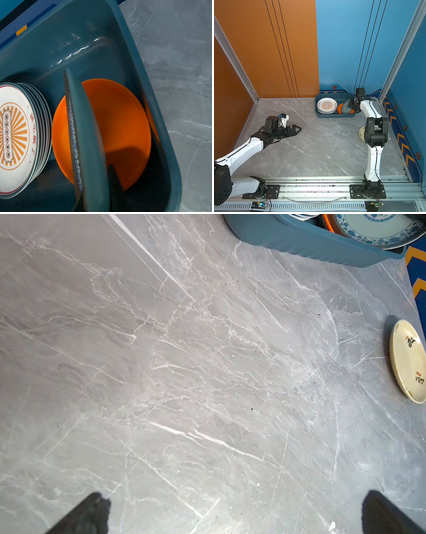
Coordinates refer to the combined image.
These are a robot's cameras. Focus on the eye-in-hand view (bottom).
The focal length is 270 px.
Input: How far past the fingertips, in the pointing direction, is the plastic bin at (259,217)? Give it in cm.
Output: 23.1 centimetres
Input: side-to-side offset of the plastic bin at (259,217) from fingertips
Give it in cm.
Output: right 2.8 centimetres
